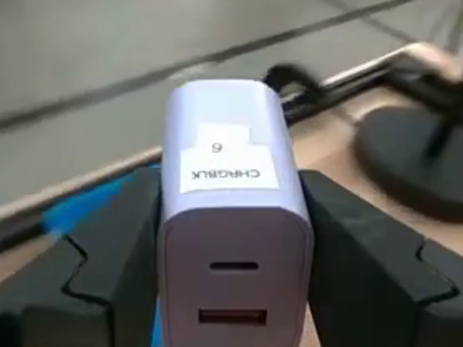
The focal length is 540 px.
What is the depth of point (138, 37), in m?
2.43
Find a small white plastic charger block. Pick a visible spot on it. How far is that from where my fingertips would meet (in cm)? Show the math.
Where the fingertips would meet: pixel (228, 194), depth ~ 11.0 cm
Small white plastic charger block: pixel (221, 219), depth ~ 8.6 cm
Ahead = object depth - fingertip depth = 8.6 - 11.0 = -2.4 cm
Right of the fingertips ~ -0.3 cm
Down from the fingertips ~ 0.0 cm
Distance = sqrt(ahead**2 + right**2 + down**2) = sqrt((-2.4)**2 + (-0.3)**2 + 0.0**2) = 2.4 cm
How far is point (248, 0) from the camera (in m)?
3.01
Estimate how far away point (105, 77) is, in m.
2.10
